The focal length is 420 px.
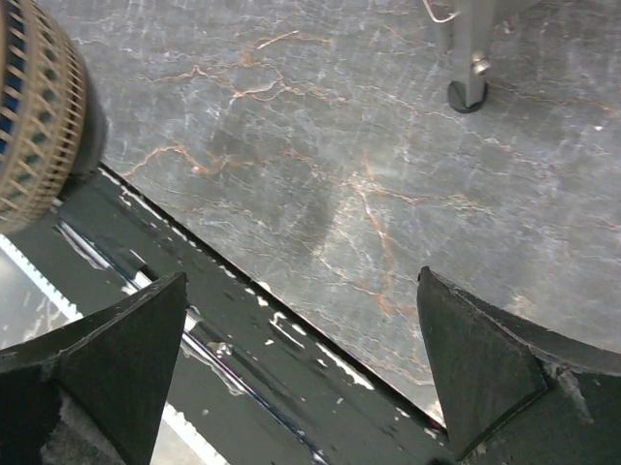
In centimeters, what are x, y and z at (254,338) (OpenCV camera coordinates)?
(-4.0, 7.6, 30.0)

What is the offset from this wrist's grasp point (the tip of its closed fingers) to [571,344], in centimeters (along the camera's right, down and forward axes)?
(5.6, 0.5, -6.5)

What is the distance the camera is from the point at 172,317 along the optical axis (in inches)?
5.17

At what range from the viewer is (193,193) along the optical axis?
1.077 ft

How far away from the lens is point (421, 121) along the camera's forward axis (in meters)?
0.27

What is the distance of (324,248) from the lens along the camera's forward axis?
0.29 metres

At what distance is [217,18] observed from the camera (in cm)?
33.1

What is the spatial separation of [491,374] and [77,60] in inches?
7.31

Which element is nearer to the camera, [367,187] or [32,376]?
[32,376]

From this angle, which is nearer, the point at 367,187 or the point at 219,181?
the point at 367,187

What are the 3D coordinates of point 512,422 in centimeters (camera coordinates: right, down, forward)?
(4.0, 3.7, 8.2)

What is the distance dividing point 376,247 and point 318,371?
3.64 inches

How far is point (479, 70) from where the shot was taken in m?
0.19

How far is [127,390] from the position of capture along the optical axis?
0.10m

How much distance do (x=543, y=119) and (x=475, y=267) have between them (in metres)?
0.10

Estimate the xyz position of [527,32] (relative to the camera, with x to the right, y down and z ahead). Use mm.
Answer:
(129, -119, 250)

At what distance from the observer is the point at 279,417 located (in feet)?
0.94

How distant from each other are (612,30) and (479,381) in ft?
0.79

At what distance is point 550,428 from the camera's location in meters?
0.07

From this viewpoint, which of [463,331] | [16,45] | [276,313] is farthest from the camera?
[276,313]

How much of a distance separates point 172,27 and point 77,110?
0.730 feet

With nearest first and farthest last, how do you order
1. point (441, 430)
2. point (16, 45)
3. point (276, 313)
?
point (16, 45), point (441, 430), point (276, 313)

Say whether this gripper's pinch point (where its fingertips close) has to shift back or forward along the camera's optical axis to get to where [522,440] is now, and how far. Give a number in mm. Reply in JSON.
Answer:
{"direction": "back", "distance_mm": 71}

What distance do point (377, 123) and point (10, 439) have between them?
25.7 centimetres

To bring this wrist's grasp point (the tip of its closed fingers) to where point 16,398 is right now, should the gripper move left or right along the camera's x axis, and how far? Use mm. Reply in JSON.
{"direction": "left", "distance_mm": 40}

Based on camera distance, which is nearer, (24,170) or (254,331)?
(24,170)

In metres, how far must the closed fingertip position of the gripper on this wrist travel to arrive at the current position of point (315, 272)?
0.14
